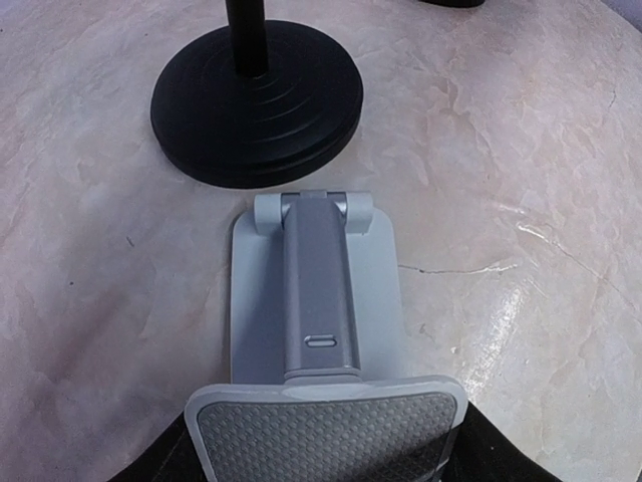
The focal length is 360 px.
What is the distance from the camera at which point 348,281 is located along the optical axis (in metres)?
0.110

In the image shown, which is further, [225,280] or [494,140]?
[494,140]

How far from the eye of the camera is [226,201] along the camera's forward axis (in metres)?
0.155

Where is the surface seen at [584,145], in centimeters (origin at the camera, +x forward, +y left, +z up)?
(18.2, -17.2, 6.3)

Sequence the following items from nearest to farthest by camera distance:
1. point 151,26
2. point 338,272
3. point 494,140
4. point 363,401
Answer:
1. point 363,401
2. point 338,272
3. point 494,140
4. point 151,26

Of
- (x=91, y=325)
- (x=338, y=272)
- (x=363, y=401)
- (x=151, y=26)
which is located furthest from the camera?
(x=151, y=26)

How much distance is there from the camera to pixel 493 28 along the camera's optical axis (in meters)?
0.219

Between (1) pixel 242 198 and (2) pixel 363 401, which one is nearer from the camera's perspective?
(2) pixel 363 401

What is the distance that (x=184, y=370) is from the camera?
5.08 inches

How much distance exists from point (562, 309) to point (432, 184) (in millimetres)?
91

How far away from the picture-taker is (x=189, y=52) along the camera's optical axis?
16.8cm

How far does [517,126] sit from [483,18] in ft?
0.382

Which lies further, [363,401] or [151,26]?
[151,26]

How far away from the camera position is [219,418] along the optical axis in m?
0.067

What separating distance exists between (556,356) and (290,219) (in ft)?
0.449

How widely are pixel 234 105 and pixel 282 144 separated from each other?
0.101 feet

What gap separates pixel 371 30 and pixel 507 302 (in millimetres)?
184

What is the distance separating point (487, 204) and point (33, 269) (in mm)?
232

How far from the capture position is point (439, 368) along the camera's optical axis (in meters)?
0.134

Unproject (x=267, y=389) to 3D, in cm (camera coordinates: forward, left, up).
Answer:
(6.8, 1.1, -3.0)

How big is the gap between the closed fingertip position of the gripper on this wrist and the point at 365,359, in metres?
0.037

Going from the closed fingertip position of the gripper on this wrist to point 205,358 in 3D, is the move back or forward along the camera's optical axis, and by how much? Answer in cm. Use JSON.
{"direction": "forward", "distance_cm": 3.7}

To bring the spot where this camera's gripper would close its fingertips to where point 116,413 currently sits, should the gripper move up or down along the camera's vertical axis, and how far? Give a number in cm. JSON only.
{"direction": "down", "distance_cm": 2.1}

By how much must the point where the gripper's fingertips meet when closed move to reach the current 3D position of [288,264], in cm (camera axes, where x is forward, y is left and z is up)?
(1.9, 1.2, 4.3)

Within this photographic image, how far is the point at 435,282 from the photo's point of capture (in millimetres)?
146

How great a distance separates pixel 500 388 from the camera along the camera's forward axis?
13.1cm

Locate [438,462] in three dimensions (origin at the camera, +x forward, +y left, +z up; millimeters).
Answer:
(71, -28, -53)
